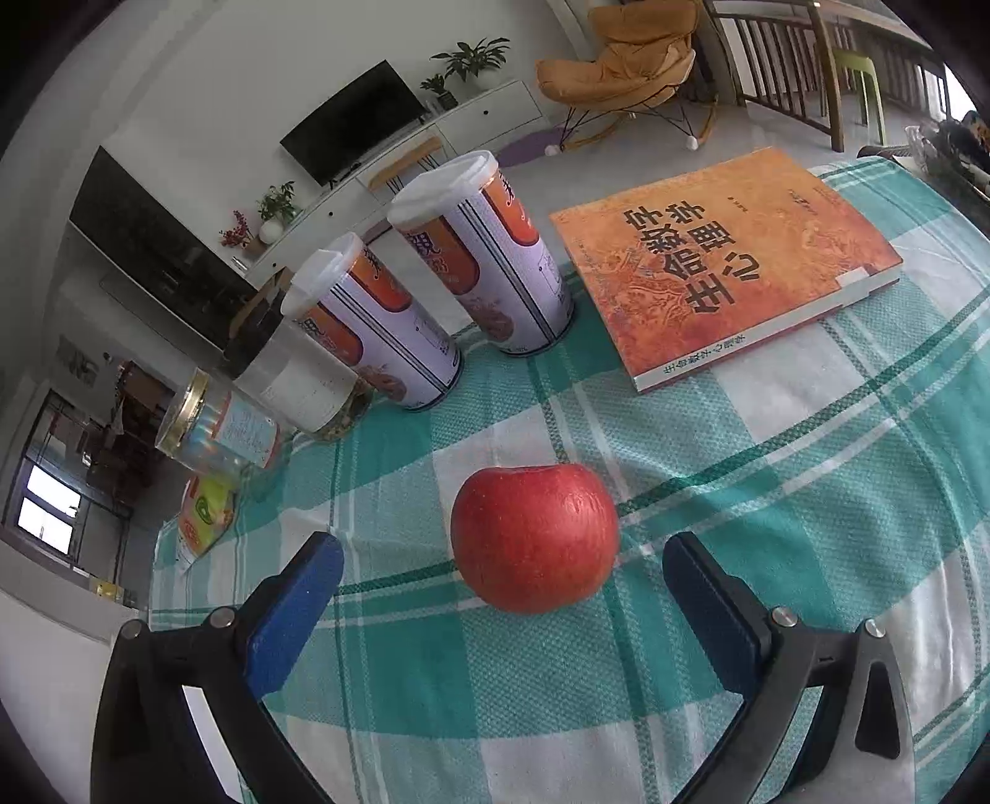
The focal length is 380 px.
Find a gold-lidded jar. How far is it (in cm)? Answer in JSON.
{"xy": [217, 427], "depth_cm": 26.8}
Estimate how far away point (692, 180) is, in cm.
20.3
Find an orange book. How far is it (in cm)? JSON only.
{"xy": [723, 260], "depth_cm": 17.1}
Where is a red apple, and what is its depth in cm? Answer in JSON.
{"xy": [535, 537], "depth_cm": 11.9}
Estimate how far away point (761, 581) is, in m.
0.119
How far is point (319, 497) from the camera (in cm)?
27.8
